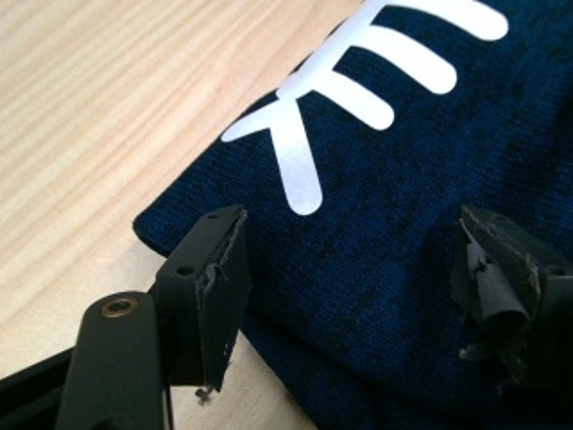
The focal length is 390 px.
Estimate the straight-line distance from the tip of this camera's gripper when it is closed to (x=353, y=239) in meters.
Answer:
0.013

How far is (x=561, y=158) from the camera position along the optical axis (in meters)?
0.108

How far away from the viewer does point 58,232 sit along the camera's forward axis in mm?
140

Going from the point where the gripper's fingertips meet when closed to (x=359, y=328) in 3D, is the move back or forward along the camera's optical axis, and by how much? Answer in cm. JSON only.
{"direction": "back", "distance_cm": 2.0}

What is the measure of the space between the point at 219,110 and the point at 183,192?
63mm

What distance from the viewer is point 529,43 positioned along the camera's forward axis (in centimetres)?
13.4

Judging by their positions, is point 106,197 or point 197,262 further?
point 106,197

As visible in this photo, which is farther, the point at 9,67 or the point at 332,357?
the point at 9,67

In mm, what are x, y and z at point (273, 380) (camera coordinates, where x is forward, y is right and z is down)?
(106, -3, 45)

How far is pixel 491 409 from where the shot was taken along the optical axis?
0.085 meters

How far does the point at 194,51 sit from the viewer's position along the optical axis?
17.6 centimetres

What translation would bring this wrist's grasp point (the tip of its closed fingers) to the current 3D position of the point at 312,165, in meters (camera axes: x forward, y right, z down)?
(0.002, -0.011, -0.022)

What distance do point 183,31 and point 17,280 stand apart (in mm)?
122

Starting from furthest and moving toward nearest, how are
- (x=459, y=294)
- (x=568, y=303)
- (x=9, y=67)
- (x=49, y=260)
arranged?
(x=9, y=67) > (x=49, y=260) > (x=459, y=294) > (x=568, y=303)

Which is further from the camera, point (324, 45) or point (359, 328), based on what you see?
point (324, 45)

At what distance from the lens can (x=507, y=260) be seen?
0.073m

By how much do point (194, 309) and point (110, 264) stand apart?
0.079 m

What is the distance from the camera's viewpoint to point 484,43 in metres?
0.131

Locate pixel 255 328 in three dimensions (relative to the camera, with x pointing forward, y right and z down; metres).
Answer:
(0.101, -0.008, 0.029)

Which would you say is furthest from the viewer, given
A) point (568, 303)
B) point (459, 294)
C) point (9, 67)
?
point (9, 67)

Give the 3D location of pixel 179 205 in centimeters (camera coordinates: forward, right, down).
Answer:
(10.8, -2.9, -0.3)

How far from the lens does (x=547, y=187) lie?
10.0 cm

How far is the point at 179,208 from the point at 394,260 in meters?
0.059

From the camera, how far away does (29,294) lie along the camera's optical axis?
0.429ft

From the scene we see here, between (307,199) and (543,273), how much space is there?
5.7 centimetres

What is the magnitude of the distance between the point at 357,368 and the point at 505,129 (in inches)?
3.55

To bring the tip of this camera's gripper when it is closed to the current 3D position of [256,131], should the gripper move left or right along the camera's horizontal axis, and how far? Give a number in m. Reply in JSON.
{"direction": "left", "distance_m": 0.027}
